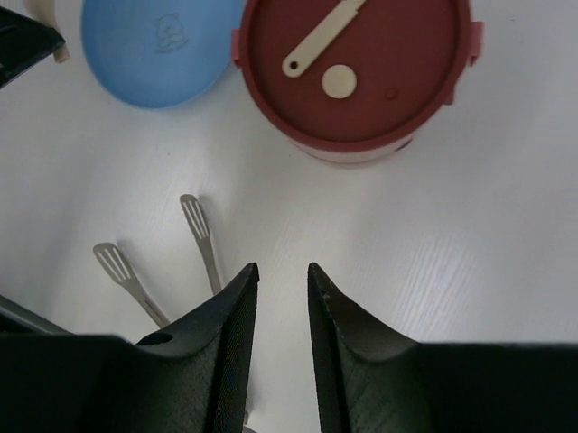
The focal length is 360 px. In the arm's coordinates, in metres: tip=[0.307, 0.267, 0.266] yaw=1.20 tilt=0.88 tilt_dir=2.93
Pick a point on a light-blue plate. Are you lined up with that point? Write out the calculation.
Light-blue plate: at (157, 53)
Spot straight below the gripper: (324, 236)
Offset right in the image ~ -0.200 m
Offset up in the image ~ 0.215 m
Image right, in the arm's axes = (cos(yaw), sin(yaw)) = (cos(1.20), sin(1.20)) = (0.362, 0.932)
Image up, in the arm's axes = (-sin(yaw), cos(yaw)) = (-0.932, 0.362)
Move = offset right * image right + offset up * image up = -0.200 * (0.362, 0.932) + 0.215 * (-0.932, 0.362) = (-0.273, -0.109) m
Goal = tip + move = (0.307, 0.267) + (-0.273, -0.109) = (0.034, 0.158) m
Distance to move = sqrt((-0.273)**2 + (-0.109)**2) = 0.294 m
Lined up (within 0.02 m)? 0.294 >= 0.02, so no
